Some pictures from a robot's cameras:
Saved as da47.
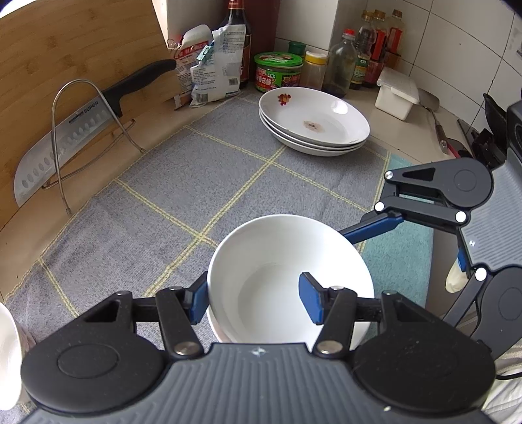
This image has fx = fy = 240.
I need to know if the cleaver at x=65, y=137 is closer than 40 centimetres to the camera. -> yes
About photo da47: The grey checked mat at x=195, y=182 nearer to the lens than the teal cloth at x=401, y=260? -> no
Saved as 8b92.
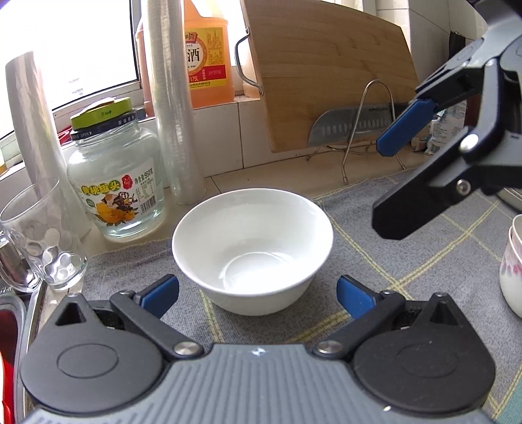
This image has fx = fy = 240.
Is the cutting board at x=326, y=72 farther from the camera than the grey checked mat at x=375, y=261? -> yes
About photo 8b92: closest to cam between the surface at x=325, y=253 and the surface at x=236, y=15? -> the surface at x=325, y=253
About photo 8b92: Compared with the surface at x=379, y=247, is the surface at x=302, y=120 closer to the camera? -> no
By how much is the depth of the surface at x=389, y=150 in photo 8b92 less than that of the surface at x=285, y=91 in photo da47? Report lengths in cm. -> 24.1 centimetres
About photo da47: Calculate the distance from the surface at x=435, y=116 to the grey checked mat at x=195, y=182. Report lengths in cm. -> ~68.6 centimetres
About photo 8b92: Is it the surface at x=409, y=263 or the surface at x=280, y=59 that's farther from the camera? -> the surface at x=280, y=59
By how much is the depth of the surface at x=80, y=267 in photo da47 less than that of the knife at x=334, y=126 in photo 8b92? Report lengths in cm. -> 8.3 centimetres
